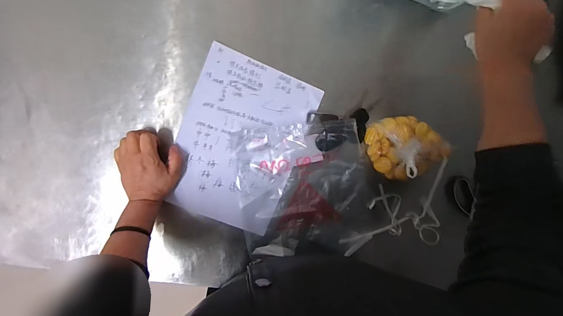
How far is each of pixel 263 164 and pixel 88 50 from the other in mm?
319

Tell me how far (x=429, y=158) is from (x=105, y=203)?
0.553m

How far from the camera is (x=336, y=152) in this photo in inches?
18.76

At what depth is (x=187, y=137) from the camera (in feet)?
1.526

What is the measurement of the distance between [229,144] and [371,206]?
0.883 ft

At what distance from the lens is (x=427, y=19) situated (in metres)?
0.481

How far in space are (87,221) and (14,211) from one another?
110 millimetres

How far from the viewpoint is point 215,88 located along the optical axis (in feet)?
1.498

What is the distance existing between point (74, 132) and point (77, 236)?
0.170 metres

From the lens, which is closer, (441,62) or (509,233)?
(509,233)

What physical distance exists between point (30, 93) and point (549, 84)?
0.949 metres

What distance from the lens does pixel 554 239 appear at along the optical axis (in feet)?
0.890

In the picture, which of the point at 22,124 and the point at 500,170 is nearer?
the point at 500,170

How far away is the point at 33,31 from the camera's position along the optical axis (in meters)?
0.434

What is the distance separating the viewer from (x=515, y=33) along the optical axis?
307mm

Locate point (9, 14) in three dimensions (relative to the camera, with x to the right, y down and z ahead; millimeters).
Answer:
(-401, -213, 432)

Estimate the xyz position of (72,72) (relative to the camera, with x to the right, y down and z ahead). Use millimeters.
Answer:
(-316, -129, 438)

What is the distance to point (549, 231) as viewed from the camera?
274mm

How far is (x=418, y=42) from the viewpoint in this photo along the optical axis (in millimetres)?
506

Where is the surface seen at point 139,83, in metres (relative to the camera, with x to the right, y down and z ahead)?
(-0.222, -0.117, 0.449)

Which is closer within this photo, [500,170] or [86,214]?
[500,170]
